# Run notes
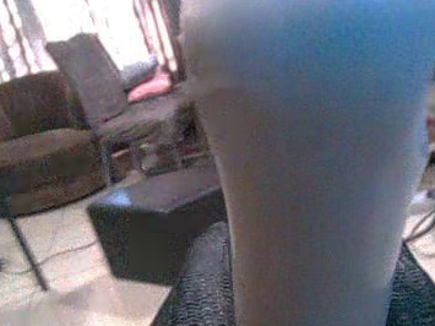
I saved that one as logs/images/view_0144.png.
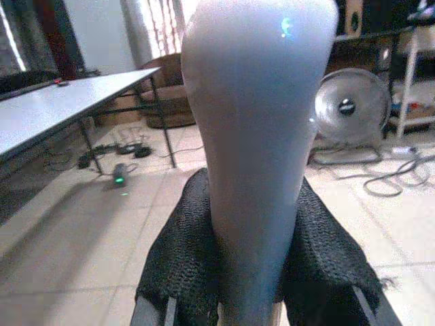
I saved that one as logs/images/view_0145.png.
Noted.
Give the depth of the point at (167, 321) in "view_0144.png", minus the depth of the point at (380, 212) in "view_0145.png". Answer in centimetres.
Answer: -104.0 centimeters
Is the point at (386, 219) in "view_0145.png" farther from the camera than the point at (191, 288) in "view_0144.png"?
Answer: Yes
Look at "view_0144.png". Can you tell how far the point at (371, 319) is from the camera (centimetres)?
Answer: 5.5 centimeters
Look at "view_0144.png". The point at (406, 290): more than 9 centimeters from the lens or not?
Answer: No
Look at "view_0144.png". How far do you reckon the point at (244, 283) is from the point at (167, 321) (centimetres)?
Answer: 1.7 centimeters
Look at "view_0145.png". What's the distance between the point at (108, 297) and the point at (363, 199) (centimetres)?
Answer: 107.9 centimeters
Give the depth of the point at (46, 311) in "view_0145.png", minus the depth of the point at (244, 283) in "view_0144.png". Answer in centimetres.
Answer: 86.7 centimeters
